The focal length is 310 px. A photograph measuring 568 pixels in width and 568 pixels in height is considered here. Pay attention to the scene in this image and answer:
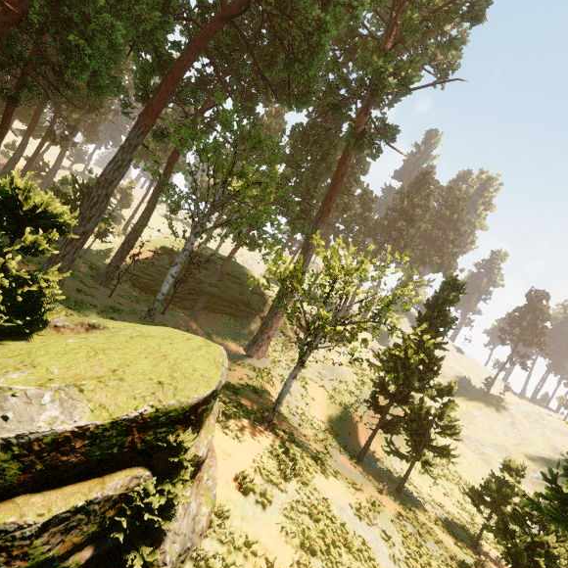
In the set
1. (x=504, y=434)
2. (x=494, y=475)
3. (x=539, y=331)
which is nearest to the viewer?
(x=494, y=475)

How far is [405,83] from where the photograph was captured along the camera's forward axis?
2162 centimetres

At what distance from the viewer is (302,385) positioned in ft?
90.3

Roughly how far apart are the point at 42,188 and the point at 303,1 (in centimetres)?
4726

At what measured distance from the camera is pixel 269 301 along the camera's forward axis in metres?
42.1

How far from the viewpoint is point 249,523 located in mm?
9237

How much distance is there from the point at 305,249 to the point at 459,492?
26.1 metres

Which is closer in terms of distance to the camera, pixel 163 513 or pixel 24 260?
pixel 163 513

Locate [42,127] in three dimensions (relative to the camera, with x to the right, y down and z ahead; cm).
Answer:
(-3920, -2530, 5343)

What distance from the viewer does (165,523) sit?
6.34m

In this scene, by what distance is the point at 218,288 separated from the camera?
119 feet

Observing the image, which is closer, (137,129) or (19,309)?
(19,309)

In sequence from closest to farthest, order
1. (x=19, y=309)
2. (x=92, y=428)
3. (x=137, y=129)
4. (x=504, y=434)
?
(x=92, y=428), (x=19, y=309), (x=137, y=129), (x=504, y=434)

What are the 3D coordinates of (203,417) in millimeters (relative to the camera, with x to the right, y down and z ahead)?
(-1806, 3021, 7001)

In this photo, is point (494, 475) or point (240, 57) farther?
point (240, 57)

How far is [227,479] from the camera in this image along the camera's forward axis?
33.2 feet

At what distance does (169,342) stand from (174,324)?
19.4m

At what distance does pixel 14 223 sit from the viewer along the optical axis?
6519mm

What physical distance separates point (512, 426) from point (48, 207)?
7105cm

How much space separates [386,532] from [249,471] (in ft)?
25.0

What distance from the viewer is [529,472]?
1343 inches

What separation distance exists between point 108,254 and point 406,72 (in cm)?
3633

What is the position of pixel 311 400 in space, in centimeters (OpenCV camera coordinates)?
(248, 1018, 2691)
